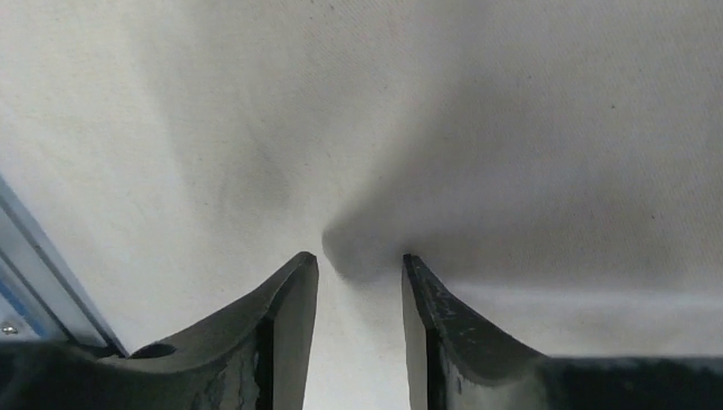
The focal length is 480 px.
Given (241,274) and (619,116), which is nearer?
(619,116)

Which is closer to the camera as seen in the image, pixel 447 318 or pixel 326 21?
pixel 447 318

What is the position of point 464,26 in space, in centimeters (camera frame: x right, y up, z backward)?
(2.3, 4.0, -10.6)

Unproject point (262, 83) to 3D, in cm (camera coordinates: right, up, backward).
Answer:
(-2.7, 3.3, -13.2)

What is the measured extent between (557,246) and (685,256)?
32mm

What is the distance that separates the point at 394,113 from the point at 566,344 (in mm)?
94

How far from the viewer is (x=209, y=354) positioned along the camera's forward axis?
0.240 feet

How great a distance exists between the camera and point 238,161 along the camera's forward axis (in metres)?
0.151

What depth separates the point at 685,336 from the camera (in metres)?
0.135

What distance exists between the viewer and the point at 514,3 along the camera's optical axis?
100mm

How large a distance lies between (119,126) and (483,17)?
12.0 cm

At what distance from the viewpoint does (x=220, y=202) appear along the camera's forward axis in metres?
0.165

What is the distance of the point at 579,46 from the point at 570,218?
4.6 cm

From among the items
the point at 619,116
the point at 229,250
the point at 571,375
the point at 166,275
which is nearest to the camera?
the point at 571,375

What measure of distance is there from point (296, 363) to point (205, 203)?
0.070m

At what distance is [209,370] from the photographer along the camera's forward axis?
2.46 inches

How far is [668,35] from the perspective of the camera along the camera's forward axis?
9.4 cm

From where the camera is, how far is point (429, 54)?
0.113m

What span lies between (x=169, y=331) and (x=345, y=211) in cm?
12.9

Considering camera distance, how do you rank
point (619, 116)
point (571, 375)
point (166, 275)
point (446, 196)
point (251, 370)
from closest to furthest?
point (571, 375), point (251, 370), point (619, 116), point (446, 196), point (166, 275)

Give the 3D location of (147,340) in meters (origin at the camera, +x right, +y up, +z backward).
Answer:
(-0.105, -0.067, -0.240)

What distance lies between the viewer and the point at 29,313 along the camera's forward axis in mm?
261

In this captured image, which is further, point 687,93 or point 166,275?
point 166,275
